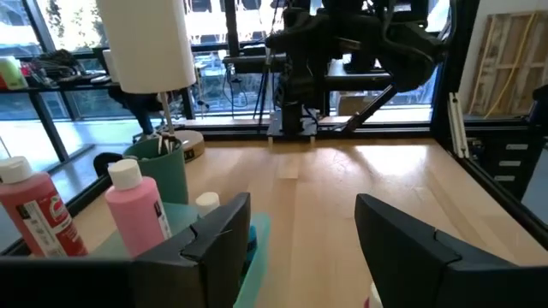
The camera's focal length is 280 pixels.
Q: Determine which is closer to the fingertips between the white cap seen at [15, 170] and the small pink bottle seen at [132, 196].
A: Of the white cap seen at [15, 170] and the small pink bottle seen at [132, 196], the fingers are closer to the small pink bottle.
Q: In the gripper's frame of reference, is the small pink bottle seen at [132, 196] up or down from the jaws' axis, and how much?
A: The gripper's vertical error to the small pink bottle seen at [132, 196], expressed in its own frame, is 3.0 inches down.
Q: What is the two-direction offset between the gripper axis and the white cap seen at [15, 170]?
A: The alignment correction needed for the white cap seen at [15, 170] in gripper coordinates is 11.8 inches left and 2.5 inches down.
